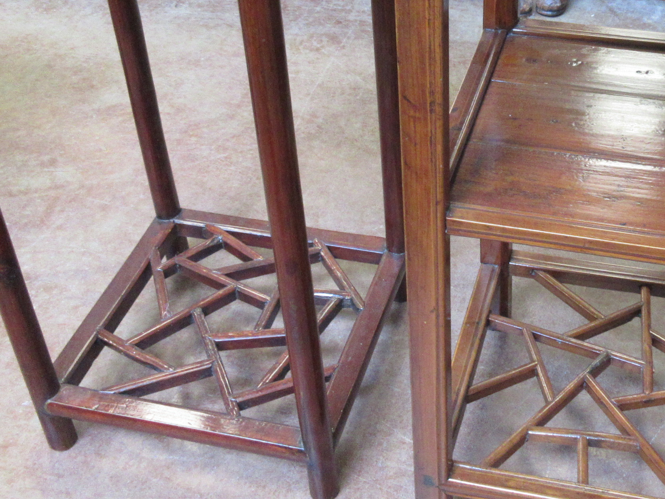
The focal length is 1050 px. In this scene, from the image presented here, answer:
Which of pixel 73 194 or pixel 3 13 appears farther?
pixel 3 13

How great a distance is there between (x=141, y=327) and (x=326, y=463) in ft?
1.58

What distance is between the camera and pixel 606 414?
4.76 ft

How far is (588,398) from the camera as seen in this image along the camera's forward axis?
1550 mm

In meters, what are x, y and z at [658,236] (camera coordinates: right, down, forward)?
(0.32, -0.01, 1.01)

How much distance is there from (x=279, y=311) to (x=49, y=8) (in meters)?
1.33

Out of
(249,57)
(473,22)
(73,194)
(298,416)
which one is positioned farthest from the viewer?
(473,22)

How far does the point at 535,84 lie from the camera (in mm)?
1249

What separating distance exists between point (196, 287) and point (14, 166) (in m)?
0.55

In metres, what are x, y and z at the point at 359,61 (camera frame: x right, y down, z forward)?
(0.06, -0.43, 2.35)

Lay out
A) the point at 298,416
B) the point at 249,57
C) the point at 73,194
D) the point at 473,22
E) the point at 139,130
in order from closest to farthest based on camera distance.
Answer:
the point at 249,57 < the point at 298,416 < the point at 139,130 < the point at 73,194 < the point at 473,22

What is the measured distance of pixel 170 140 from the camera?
2.18 metres

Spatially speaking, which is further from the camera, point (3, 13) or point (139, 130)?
point (3, 13)

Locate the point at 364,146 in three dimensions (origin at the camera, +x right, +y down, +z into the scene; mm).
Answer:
(65, -207, 2098)

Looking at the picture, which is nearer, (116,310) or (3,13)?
(116,310)

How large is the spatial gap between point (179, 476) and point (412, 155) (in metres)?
0.70

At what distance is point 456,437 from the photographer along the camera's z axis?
147 cm

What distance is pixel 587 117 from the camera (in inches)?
46.8

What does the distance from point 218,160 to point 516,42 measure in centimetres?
91

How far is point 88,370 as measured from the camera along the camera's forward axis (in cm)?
166

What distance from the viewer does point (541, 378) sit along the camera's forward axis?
56.7 inches

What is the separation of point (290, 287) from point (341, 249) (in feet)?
1.69

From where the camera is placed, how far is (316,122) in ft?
7.14
